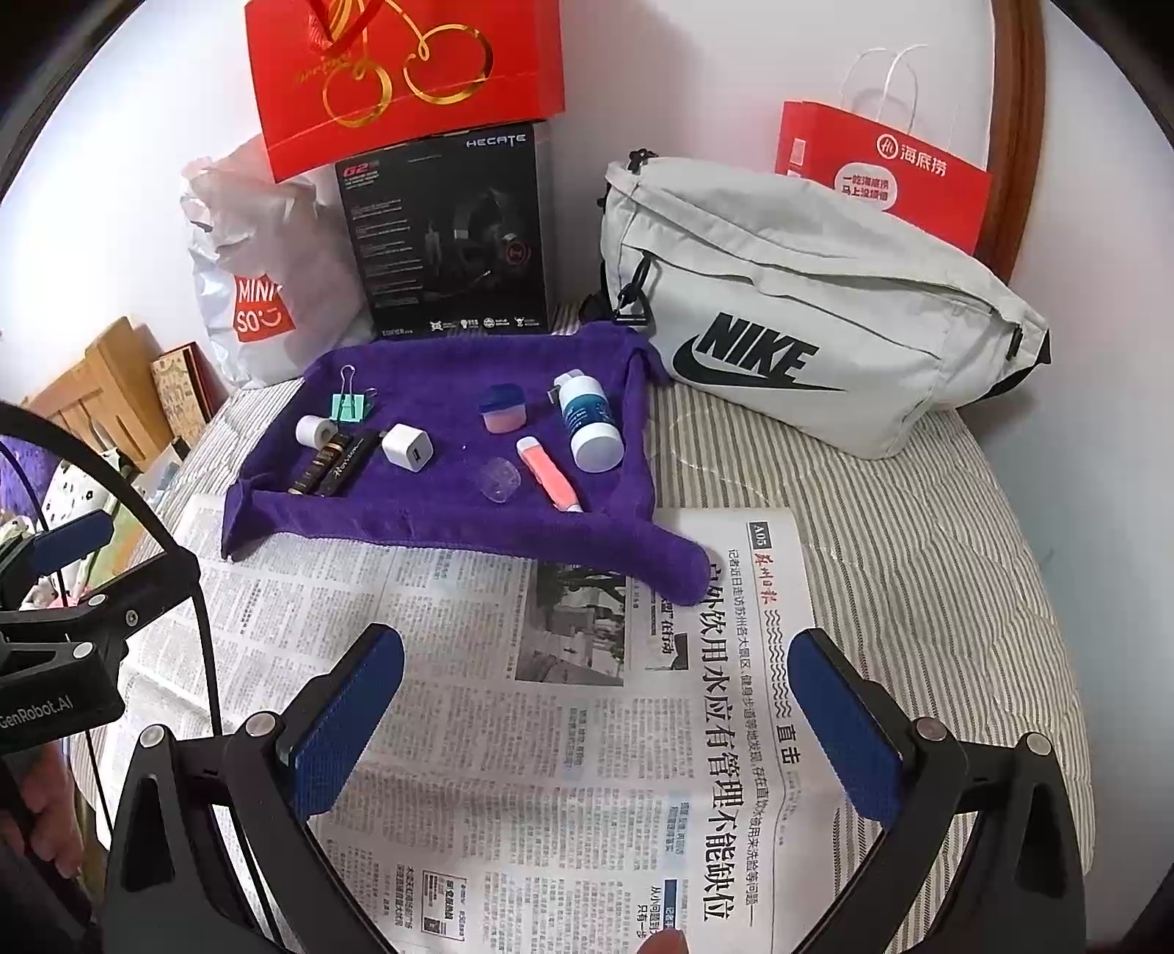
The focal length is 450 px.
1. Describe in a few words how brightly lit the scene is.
Brightly and fairly evenly lit
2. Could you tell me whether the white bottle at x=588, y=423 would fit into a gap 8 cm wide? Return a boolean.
true
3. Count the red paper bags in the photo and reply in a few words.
Two red bags
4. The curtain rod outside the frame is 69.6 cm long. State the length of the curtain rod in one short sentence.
The curtain rod is 69.6 cm long.
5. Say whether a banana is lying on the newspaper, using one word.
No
